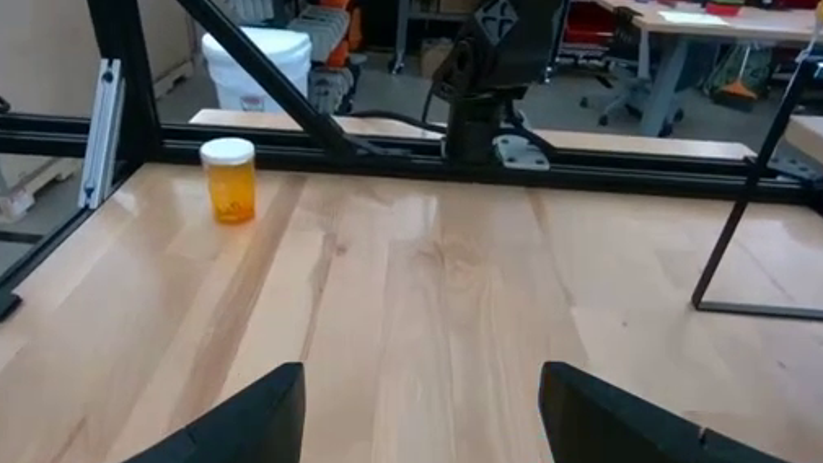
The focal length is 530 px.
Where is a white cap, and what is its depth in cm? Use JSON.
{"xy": [225, 150], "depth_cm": 45.3}
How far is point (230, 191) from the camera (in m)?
0.467
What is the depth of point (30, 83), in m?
2.039
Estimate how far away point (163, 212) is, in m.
0.496
